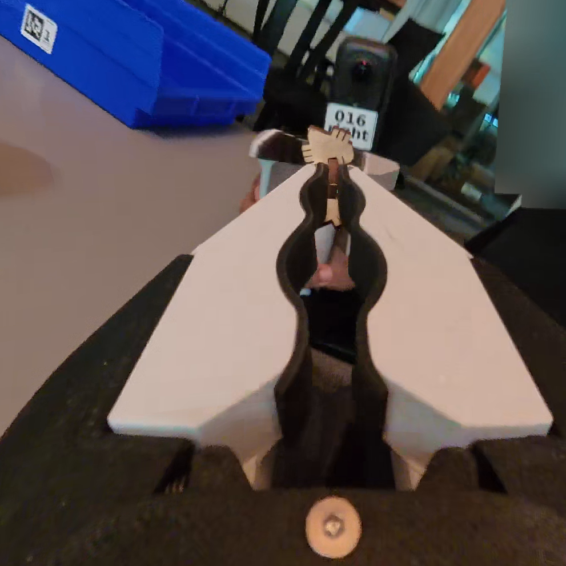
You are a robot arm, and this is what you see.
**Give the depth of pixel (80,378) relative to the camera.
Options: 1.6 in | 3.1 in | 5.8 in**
3.1 in

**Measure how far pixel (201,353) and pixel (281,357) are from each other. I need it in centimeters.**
1.3 cm

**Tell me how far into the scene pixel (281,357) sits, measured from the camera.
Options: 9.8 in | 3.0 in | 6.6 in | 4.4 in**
3.0 in

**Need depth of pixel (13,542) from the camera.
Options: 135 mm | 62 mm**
62 mm

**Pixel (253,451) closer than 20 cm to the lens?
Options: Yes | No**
Yes

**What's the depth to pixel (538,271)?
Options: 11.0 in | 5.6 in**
11.0 in

